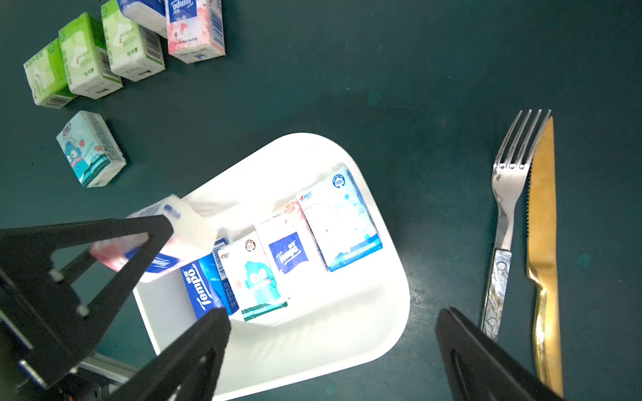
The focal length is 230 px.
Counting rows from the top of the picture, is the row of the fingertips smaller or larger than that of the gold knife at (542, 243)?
The row number is larger for the fingertips.

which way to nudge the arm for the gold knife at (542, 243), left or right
The gold knife at (542, 243)? right.

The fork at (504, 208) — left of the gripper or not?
no

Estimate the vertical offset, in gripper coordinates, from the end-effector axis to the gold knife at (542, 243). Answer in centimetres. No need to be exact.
You'd move 3 cm down.

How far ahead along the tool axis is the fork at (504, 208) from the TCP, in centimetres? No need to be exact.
The fork at (504, 208): 11 cm.

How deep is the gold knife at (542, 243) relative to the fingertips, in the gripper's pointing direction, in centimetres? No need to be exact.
9 cm or so.

